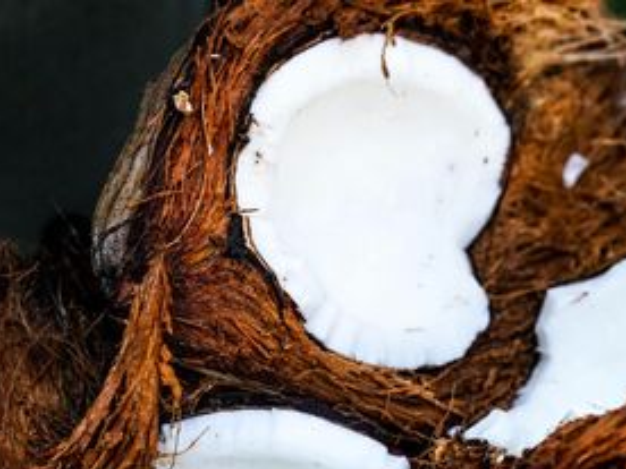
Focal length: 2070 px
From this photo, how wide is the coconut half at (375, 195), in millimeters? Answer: 78 millimeters
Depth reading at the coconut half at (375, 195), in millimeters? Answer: 622 millimeters
